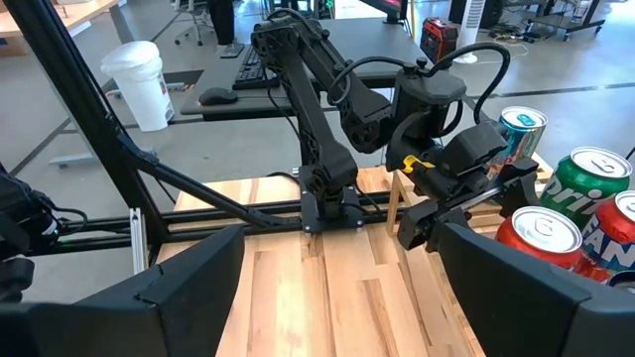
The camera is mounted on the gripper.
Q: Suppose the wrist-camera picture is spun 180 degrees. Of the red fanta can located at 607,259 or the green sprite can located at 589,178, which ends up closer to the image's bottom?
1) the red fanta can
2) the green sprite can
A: 2
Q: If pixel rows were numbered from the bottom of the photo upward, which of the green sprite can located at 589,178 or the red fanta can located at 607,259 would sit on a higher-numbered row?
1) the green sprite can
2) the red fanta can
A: 1
